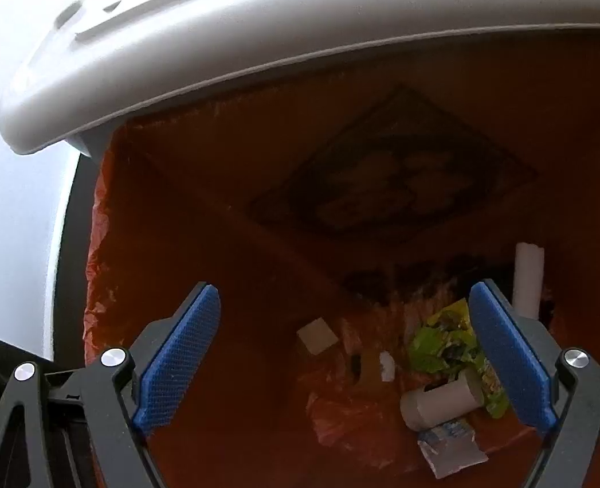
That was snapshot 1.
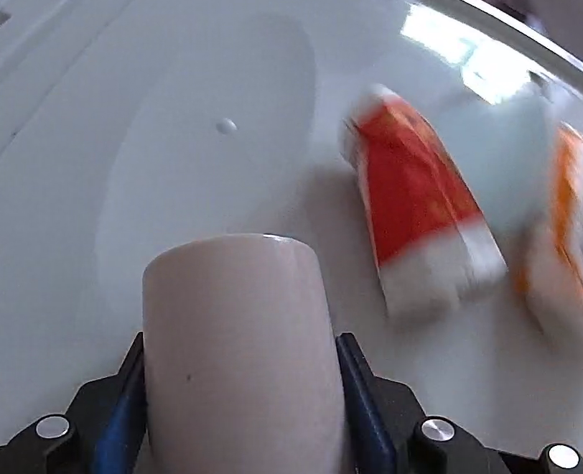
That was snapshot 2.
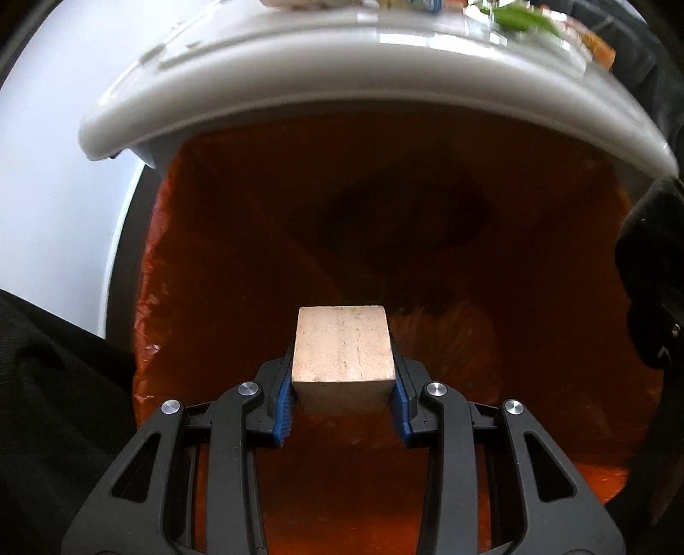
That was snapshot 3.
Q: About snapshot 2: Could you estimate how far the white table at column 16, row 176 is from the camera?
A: About 135 millimetres from the camera.
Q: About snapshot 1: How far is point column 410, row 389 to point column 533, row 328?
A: Estimated: 294 millimetres.
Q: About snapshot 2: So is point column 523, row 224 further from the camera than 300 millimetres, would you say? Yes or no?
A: No
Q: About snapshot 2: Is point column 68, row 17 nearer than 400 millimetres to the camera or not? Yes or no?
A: Yes
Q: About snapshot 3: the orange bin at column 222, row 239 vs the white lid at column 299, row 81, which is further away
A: That's the orange bin.
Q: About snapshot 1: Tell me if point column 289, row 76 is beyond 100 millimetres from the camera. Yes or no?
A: Yes
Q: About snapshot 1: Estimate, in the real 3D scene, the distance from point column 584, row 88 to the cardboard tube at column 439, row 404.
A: It's about 298 millimetres.
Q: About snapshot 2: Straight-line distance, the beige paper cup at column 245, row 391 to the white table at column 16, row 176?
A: approx 119 millimetres
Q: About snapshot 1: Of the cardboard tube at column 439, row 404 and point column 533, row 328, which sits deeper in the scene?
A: I'd go with the cardboard tube at column 439, row 404.
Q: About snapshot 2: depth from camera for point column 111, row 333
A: Roughly 121 millimetres.
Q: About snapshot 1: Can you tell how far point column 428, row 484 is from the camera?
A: It's 273 millimetres away.
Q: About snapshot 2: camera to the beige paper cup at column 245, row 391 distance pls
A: Around 77 millimetres.
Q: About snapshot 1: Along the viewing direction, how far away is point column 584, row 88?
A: Around 147 millimetres.
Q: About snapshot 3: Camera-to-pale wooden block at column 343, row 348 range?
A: About 91 millimetres.
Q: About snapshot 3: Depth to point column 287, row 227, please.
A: It's 221 millimetres away.
